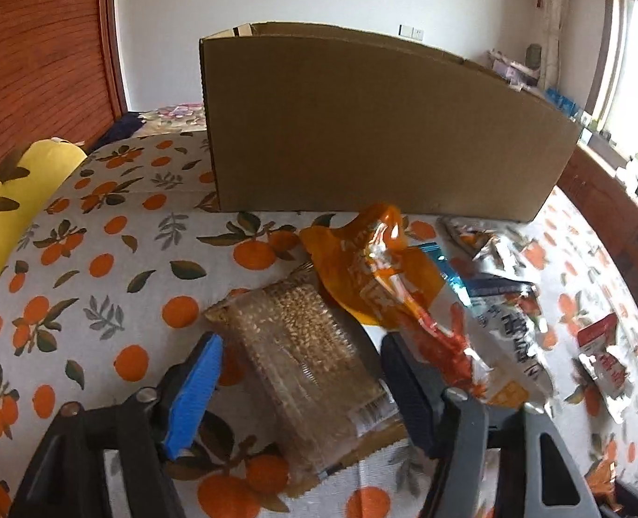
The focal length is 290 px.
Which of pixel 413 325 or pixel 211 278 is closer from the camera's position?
pixel 413 325

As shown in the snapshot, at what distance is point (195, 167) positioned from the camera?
235 mm

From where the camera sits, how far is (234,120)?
0.468 ft

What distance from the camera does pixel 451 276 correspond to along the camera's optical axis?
157 mm

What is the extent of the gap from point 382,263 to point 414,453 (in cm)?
10.0

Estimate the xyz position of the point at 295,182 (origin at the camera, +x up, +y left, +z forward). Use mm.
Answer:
(50, 15, 184)

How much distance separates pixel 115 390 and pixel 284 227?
145 millimetres

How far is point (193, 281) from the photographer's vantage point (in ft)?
0.51

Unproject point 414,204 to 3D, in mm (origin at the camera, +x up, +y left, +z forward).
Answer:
(42, -74, 210)

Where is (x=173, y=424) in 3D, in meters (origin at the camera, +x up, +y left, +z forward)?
(-0.046, 0.039, 0.062)

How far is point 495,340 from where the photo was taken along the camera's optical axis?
0.432 ft

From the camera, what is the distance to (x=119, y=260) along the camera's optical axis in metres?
0.16

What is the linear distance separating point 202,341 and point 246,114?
11.9 centimetres

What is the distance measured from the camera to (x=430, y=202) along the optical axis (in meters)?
0.21

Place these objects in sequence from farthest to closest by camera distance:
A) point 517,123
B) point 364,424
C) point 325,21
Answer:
point 325,21, point 517,123, point 364,424

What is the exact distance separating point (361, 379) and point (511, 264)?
14.3 centimetres

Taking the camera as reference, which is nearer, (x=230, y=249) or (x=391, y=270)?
(x=391, y=270)

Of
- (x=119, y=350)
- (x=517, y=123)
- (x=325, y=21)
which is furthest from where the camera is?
(x=325, y=21)

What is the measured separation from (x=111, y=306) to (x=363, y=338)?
141 mm

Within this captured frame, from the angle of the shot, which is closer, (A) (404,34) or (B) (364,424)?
(B) (364,424)

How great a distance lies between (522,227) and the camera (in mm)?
235

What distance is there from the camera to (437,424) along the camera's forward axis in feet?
0.21

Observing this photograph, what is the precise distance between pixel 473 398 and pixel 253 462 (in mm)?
89
